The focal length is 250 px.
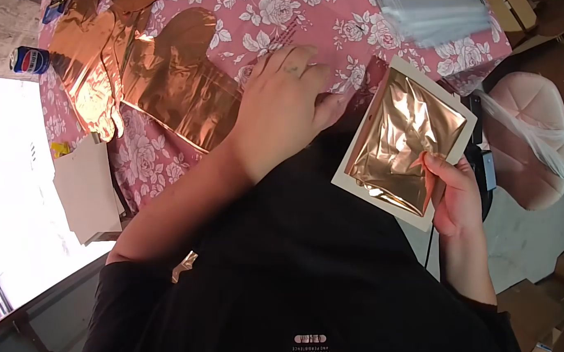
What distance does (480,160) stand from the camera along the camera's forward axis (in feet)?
2.035

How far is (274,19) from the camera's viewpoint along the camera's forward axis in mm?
328

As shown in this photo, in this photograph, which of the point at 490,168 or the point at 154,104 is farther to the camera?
the point at 490,168

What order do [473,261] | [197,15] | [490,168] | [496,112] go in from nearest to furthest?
1. [473,261]
2. [197,15]
3. [496,112]
4. [490,168]

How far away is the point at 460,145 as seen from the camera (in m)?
0.294

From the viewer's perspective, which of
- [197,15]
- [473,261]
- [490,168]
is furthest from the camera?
[490,168]

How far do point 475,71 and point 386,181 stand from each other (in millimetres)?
401

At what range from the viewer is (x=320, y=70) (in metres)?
0.277

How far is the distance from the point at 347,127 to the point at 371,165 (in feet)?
0.216

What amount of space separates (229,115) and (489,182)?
2.544 feet

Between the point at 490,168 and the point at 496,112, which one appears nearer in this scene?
the point at 496,112

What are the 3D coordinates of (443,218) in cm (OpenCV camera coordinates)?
(22.7, 6.1, 30.1)

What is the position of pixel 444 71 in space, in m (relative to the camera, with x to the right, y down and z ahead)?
(0.255, -0.166, 0.312)

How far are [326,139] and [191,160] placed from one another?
0.204 m

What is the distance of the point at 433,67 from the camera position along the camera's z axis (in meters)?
0.315

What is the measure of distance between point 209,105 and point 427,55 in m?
0.348

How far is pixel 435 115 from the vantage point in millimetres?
282

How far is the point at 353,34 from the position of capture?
0.318 m

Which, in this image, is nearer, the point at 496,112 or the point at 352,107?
the point at 352,107

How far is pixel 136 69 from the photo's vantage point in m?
0.353

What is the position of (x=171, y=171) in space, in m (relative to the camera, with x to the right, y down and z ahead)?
(-0.177, -0.008, 0.379)

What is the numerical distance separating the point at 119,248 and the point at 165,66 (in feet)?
0.947

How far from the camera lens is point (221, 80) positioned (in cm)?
35.1
